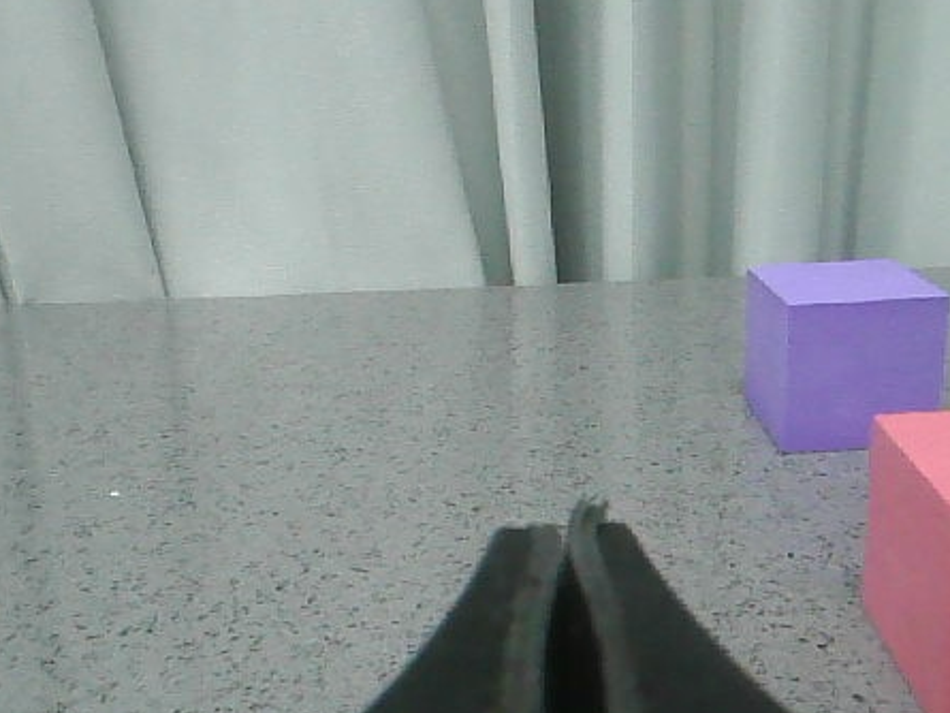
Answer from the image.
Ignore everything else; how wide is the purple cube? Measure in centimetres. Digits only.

8.0

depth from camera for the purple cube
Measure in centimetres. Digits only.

38.5

